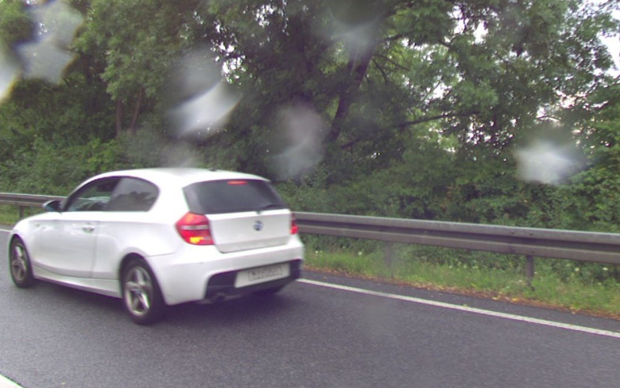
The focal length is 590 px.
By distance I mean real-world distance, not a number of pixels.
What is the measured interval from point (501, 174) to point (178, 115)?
11.1 meters

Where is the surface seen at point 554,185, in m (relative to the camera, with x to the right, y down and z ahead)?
(3.73, -0.13, 8.87)

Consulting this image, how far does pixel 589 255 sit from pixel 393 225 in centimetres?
245

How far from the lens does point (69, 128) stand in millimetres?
23186

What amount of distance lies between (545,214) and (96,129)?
57.9 feet

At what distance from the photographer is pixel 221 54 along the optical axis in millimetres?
14038

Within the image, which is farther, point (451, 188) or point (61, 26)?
point (61, 26)

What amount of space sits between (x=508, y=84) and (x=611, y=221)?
3.66 m

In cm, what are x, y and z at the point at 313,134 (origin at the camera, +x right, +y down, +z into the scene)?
(10, -131, 1347)

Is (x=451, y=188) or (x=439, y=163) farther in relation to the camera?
(x=439, y=163)

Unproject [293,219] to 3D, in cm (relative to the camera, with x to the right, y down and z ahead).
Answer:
(-12, 18, 441)

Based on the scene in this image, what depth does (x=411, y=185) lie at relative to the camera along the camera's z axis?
11102 mm

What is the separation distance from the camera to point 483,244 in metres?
6.86

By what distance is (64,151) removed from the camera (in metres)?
21.1

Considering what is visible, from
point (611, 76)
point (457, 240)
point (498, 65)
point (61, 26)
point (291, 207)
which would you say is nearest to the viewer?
point (291, 207)

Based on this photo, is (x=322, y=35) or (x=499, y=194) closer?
(x=499, y=194)

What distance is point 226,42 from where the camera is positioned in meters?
14.2

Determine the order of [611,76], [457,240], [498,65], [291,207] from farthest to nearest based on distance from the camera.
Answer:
[611,76] > [498,65] > [457,240] > [291,207]

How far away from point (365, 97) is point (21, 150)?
14841 mm

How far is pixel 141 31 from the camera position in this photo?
50.2 ft

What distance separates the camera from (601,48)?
11.0m

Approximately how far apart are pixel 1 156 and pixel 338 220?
73.7 feet

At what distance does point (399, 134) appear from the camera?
44.7 feet
